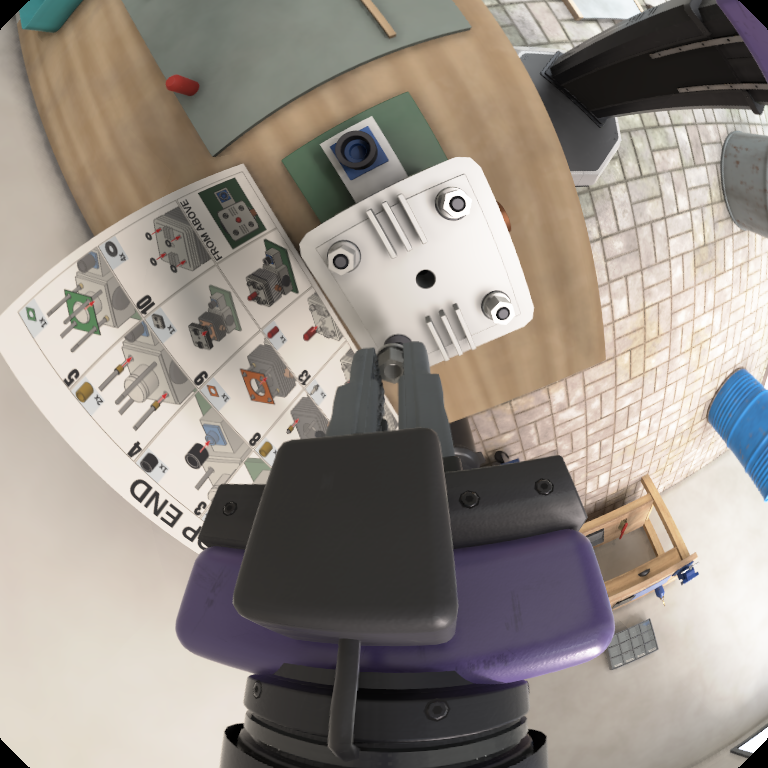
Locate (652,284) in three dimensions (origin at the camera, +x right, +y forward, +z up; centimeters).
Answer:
(128.7, 106.9, 47.7)

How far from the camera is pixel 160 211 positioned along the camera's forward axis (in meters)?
0.205

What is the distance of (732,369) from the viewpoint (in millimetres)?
1292

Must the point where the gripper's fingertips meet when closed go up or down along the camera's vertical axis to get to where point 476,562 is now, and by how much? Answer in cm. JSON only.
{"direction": "down", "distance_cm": 4.2}

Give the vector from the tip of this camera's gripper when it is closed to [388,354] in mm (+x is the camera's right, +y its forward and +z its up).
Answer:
(-2, -4, 7)

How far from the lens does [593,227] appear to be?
97.0cm

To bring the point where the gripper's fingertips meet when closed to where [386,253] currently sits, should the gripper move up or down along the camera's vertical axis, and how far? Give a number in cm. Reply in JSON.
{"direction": "up", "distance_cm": 6.4}

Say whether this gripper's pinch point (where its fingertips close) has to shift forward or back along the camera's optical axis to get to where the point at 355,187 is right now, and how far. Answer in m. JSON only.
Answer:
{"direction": "forward", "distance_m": 0.082}

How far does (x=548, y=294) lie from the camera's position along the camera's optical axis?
351mm

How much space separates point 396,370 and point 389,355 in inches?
0.48

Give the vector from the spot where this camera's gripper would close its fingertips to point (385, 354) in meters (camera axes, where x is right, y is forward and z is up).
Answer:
(-0.004, -0.002, 0.007)

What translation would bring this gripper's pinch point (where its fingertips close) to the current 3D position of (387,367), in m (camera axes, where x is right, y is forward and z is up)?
(-0.003, 0.005, 0.001)

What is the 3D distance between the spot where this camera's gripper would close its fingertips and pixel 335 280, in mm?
64

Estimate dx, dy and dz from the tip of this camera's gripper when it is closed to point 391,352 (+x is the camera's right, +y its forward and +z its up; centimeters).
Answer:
(-0.1, -0.3, 0.8)

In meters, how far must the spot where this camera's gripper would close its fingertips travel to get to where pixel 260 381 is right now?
0.187

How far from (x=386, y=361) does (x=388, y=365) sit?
1.5 cm

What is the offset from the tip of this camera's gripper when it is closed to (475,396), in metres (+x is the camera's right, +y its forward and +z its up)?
(0.129, 0.288, -0.026)

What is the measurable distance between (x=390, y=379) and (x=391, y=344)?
1.8 cm

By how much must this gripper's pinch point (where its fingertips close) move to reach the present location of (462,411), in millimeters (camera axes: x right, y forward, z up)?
(114, 305, -49)

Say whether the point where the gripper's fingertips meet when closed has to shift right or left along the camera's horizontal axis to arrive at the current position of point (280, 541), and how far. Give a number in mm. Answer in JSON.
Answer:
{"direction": "left", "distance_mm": 20}
